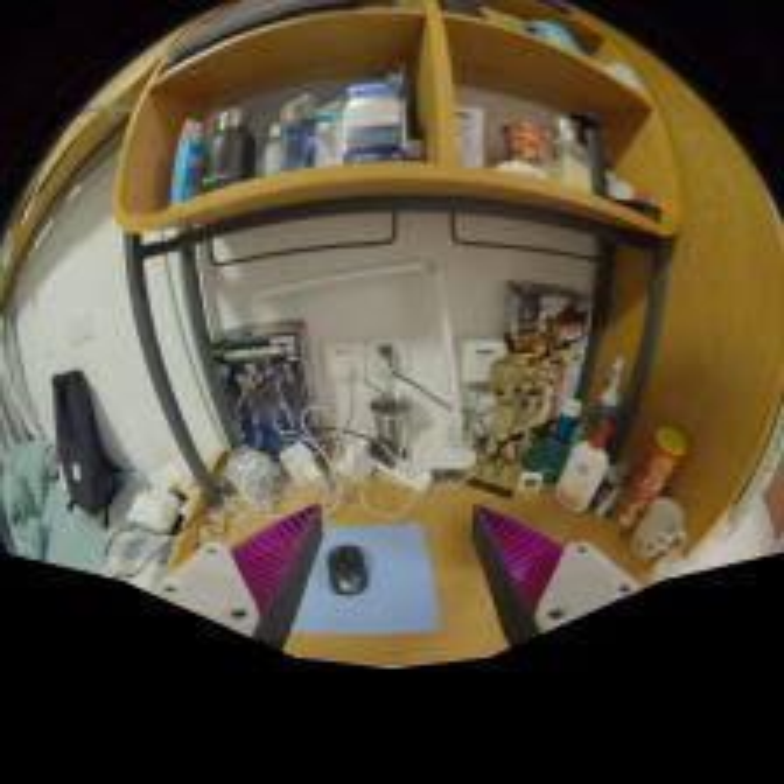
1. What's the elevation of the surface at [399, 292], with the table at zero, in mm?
about 343 mm
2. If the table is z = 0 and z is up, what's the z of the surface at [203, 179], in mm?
about 577 mm
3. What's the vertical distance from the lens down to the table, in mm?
about 473 mm
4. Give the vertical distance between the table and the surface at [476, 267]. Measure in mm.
about 391 mm
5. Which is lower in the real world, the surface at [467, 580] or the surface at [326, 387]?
the surface at [467, 580]
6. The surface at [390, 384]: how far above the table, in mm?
about 148 mm
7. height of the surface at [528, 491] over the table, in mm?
about 0 mm
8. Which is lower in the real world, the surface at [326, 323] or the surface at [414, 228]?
the surface at [326, 323]
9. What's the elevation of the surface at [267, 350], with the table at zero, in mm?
about 275 mm
